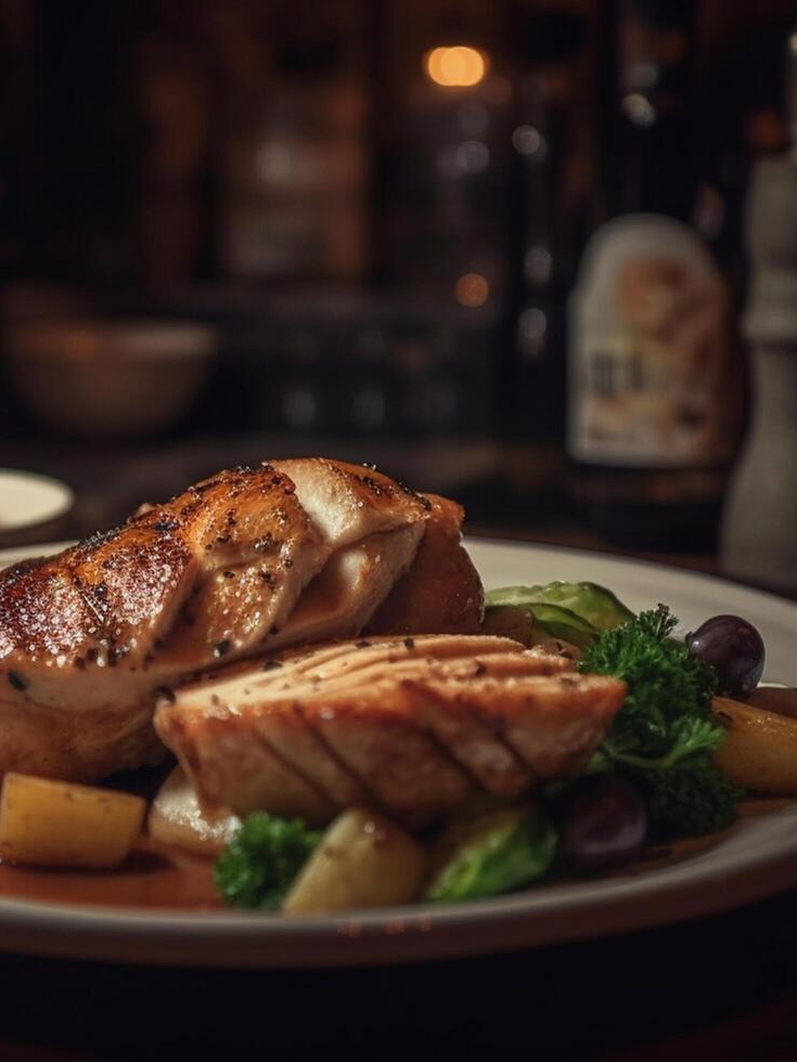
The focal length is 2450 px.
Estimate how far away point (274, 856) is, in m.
0.622
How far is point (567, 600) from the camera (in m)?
0.769
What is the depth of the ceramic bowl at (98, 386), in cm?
160.5
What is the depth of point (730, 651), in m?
0.734
